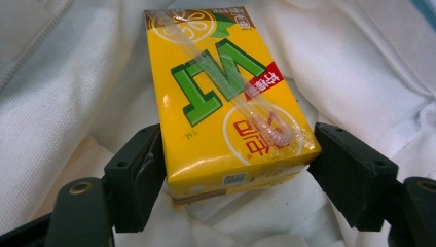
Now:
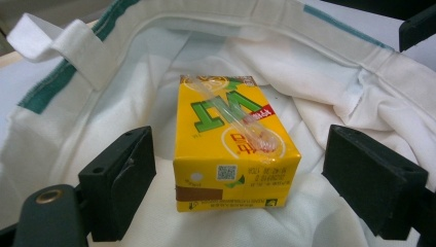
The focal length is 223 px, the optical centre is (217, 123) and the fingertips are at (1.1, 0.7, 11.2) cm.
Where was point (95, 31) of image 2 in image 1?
out of view
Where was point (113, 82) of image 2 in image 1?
[46, 43]
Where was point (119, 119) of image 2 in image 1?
[47, 114]
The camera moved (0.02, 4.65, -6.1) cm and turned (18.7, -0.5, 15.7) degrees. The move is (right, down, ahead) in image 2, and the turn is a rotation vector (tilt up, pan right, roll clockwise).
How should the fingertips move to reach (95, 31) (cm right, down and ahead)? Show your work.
Match in image 1: out of view, so can't triangulate
Depth ≈ 13.3 cm
Right of the camera = (x - centre x) · depth / focal length = (95 - 217) · 13.3 / 223 = -7.3 cm
Down from the camera = (y - centre y) · depth / focal length = (31 - 123) · 13.3 / 223 = -5.5 cm
Offset = (right, down, depth) - fingertips = (-7.3, -5.5, 13.3) - (1.1, 0.7, 11.2) = (-8.4, -6.2, 2.1) cm
Between the fingers? no
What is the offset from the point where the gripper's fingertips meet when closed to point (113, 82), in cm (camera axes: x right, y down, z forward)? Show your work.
Match in image 1: (46, 43)
Lens distortion: small
With the camera's turn undone = (46, 43) rotated by (-18.7, 0.5, -15.7) degrees = (49, 165)
Disparity in y = 165 - 82 = 83 px
Pixels from centre = 165 - 123 = 42 px
Depth = (focal length · move down - pixels from centre · move ahead) / disparity = (223 · 4.65 - 42 · (-6.1)) / 83 = (1036.95 - (-256.2)) / 83 = 1293.15 / 83 = 15.6 cm
Right of the camera = (x - centre x) · depth / focal length = (113 - 217) · 15.6 / 223 = -7.3 cm
Down from the camera = (y - centre y) · depth / focal length = (82 - 123) · 15.6 / 223 = -2.9 cm
Offset = (right, down, depth) - fingertips = (-7.3, -2.9, 15.6) - (1.1, 0.7, 11.2) = (-8.4, -3.6, 4.4) cm
Between the fingers? no
